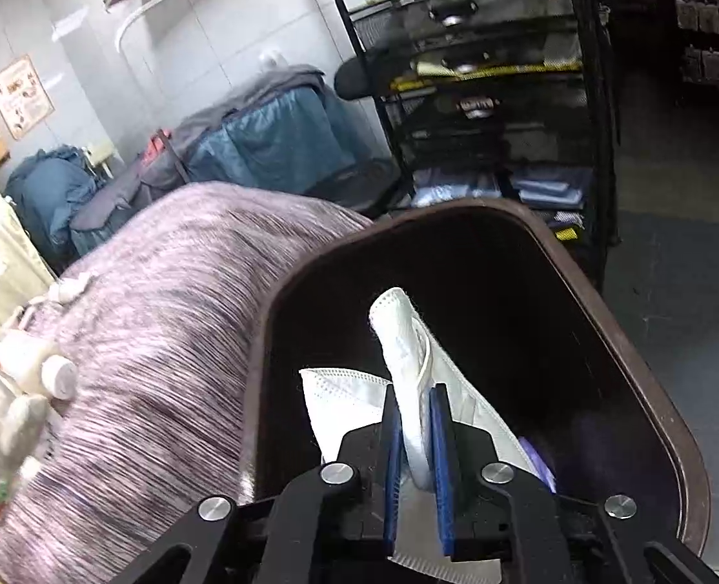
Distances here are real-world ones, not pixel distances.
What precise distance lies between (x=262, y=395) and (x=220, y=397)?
0.085 feet

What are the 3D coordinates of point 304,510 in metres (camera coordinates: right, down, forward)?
(-0.011, 0.040, 0.065)

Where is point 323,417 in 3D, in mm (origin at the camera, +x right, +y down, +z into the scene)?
(-14, 46, 142)

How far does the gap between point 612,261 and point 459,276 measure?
0.93m

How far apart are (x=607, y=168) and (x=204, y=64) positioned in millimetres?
1605

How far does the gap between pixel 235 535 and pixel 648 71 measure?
3.15 metres

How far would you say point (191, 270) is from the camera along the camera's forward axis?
277 mm

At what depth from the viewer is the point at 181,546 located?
55 millimetres

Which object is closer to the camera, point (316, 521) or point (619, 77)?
point (316, 521)

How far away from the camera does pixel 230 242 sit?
30.8 centimetres

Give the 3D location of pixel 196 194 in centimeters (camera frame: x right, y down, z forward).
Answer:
(-18.1, -10.6, 40.2)

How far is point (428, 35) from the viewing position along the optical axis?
18.31 inches

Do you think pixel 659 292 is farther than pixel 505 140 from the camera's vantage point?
Yes

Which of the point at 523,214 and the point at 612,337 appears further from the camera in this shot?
the point at 523,214

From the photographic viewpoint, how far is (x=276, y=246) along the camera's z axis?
1.131 ft

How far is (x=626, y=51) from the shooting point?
1.98m

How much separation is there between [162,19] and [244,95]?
986mm

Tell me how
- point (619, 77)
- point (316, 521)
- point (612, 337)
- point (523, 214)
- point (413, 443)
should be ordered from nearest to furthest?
point (316, 521)
point (413, 443)
point (612, 337)
point (523, 214)
point (619, 77)

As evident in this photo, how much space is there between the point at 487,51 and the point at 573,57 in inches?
4.60

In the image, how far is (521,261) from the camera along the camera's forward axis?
0.868 feet

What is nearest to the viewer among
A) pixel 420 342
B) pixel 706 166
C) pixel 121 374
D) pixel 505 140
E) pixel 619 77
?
pixel 420 342

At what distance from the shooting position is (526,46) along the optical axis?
1.372 feet

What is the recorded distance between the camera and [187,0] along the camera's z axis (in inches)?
46.64
